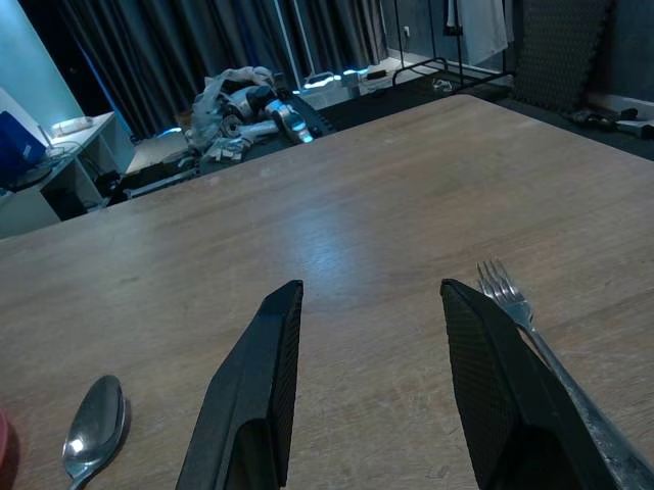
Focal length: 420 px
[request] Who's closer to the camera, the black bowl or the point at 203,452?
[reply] not in the image
[request] What's the length of the vector from the silver fork located at 511,297 to the point at 68,427?
[reply] 32.4 cm
[request] What's the range from the camera to the point at 529,148?
[reply] 46.2 cm
